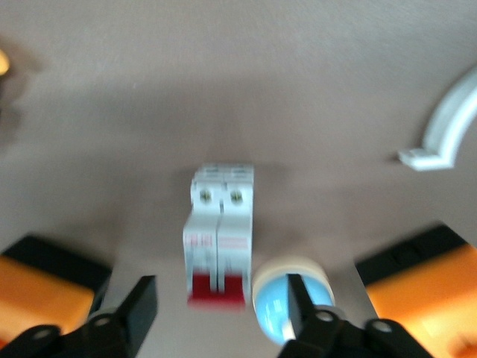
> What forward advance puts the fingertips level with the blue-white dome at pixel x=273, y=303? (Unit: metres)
about 0.037 metres
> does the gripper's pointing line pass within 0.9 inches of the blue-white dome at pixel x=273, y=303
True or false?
false
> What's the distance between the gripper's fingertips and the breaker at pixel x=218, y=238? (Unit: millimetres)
about 32 millimetres
